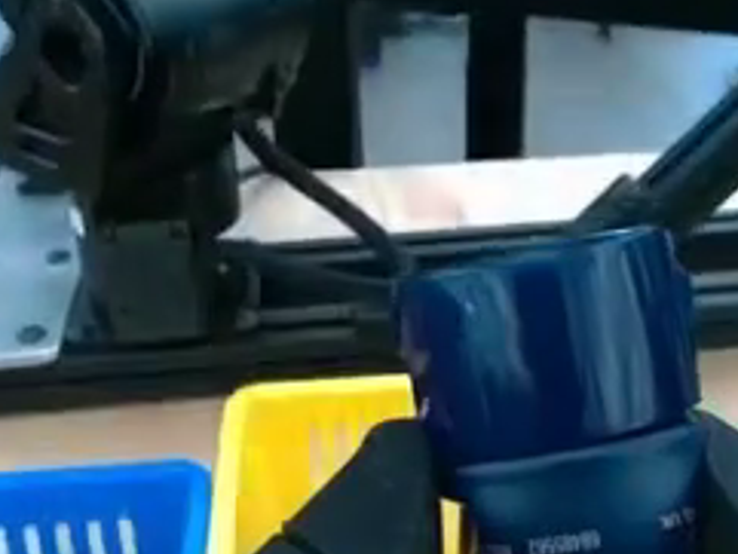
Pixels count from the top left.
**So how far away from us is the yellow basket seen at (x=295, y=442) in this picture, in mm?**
248 millimeters

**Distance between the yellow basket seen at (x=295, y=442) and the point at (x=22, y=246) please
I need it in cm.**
19.6 centimeters

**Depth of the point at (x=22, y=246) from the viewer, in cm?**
39.8 centimeters

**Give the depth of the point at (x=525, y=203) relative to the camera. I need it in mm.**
459 millimeters

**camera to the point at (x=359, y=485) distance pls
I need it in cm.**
8.6 centimeters

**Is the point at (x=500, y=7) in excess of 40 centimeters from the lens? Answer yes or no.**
yes

